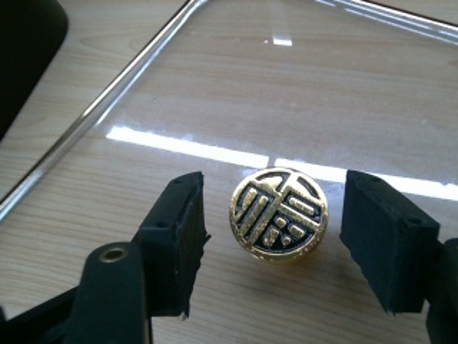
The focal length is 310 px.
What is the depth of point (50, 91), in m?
0.191
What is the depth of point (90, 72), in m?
0.191
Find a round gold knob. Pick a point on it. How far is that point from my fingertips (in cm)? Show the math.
Where the fingertips would meet: pixel (273, 190), depth: about 11.2 cm
Round gold knob: pixel (279, 214), depth: about 10.2 cm
Ahead = object depth - fingertip depth = 10.2 - 11.2 = -1.0 cm
Right of the fingertips: about 0.1 cm
Down from the fingertips: about 0.7 cm
Straight-line distance = sqrt(ahead^2 + right^2 + down^2) = sqrt((-1.0)^2 + 0.1^2 + 0.7^2) = 1.2 cm
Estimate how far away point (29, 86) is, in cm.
19.1
